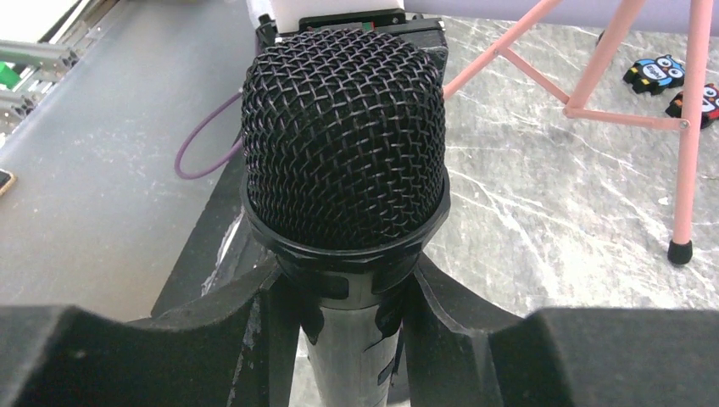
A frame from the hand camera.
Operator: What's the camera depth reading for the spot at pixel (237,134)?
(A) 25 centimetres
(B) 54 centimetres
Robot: (B) 54 centimetres
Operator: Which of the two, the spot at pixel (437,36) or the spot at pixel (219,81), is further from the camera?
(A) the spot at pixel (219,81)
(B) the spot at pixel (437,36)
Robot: (A) the spot at pixel (219,81)
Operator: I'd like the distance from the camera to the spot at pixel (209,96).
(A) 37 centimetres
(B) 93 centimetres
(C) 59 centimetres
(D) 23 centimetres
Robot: (C) 59 centimetres
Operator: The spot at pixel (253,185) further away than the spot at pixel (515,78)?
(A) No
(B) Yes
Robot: (A) No
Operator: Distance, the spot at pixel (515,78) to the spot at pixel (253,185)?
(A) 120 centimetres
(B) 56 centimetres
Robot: (B) 56 centimetres
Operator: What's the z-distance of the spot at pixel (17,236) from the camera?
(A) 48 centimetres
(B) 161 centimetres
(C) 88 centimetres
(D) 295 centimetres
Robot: (A) 48 centimetres
